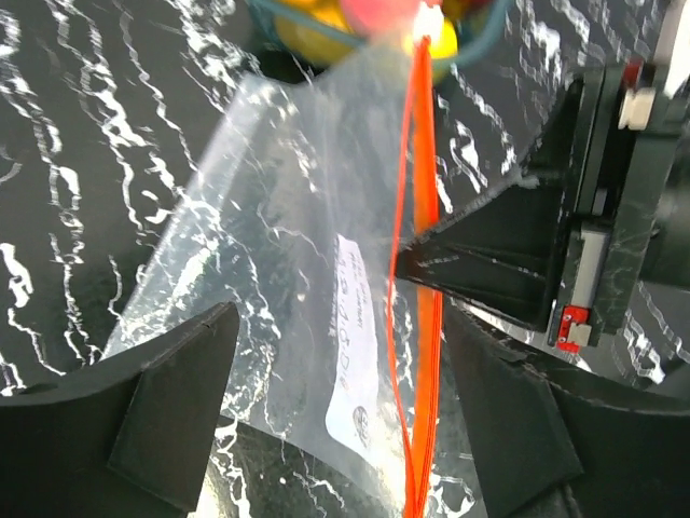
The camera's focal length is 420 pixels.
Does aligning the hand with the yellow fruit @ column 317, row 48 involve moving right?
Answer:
No.
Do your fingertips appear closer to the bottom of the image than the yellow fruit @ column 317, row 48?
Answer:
Yes.
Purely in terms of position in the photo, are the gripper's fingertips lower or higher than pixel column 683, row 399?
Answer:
Higher.
